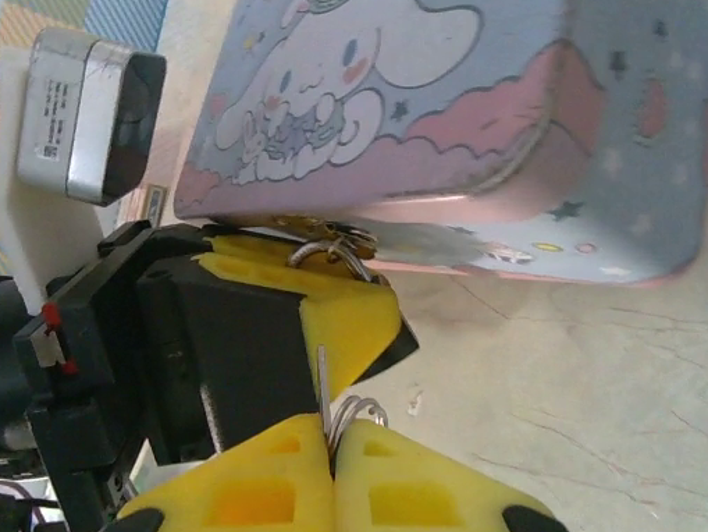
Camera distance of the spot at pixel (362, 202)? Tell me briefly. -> It's 12.3cm away.
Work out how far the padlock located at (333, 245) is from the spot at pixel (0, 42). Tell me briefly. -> Approximately 63.6cm.
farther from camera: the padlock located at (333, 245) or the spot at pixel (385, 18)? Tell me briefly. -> The padlock located at (333, 245) is the more distant one.
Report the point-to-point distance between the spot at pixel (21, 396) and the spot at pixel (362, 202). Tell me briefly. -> About 11.6cm, straight-line.
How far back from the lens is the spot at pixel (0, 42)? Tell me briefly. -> 59.4cm.
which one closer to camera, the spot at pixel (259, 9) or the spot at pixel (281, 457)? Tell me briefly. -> The spot at pixel (281, 457).
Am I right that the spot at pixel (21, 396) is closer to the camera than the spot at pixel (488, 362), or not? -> Yes
